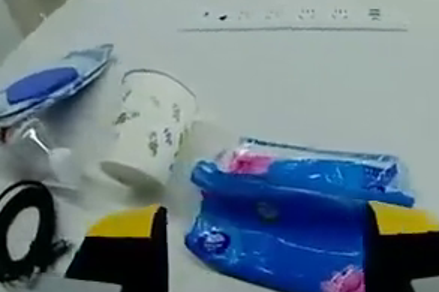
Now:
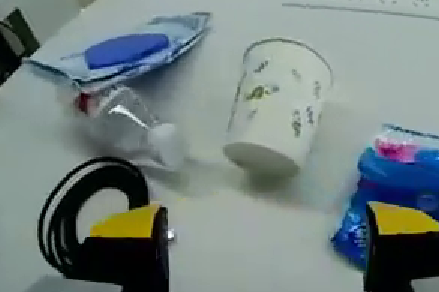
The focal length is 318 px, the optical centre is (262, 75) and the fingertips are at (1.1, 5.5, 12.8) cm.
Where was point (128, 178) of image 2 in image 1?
[41, 198]
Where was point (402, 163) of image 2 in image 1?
[239, 175]
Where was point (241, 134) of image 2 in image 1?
[109, 154]
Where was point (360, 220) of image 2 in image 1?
[210, 226]
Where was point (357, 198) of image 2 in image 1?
[205, 206]
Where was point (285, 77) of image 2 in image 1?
[145, 103]
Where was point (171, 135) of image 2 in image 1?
[65, 158]
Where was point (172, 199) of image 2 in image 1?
[77, 213]
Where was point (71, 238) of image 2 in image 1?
[2, 256]
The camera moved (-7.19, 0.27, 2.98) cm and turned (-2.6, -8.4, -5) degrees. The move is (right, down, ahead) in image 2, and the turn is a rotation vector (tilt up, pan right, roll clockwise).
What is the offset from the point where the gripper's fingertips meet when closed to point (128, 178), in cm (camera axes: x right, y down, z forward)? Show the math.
Match in image 1: (41, 198)
Lens distortion: too large to triangulate
Depth ≈ 23.5 cm
Right of the camera ≈ -11.1 cm
Down from the camera ≈ 8.5 cm
Offset = (right, down, depth) - fingertips = (-11.1, 8.5, 23.5) - (1.1, 5.5, 12.8) = (-12.2, 3.0, 10.7) cm
Between the fingers? no
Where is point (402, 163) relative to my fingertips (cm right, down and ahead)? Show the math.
Match in image 1: (239, 175)
Lens distortion: too large to triangulate
Depth ≈ 15.8 cm
Right of the camera ≈ 7.7 cm
Down from the camera ≈ 4.9 cm
Offset = (right, down, depth) - fingertips = (7.7, 4.9, 15.8) - (1.1, 5.5, 12.8) = (6.6, -0.6, 3.0) cm
Between the fingers? no
